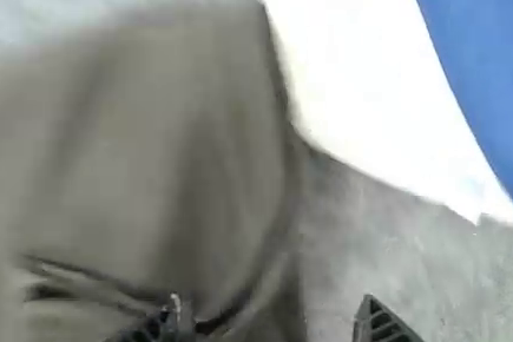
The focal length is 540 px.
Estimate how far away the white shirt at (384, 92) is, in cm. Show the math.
Real size: about 4.8 cm
Edges: (301, 132), (440, 66)
Size in pixels = sqrt((440 - 301)^2 + (132 - 66)^2) = 154 px
Distance from the camera = focal length * real size / size in pixels = 540 * 4.8 / 154 = 16.8 cm
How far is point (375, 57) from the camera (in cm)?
17.3
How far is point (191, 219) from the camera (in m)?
0.184
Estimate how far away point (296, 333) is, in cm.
19.1
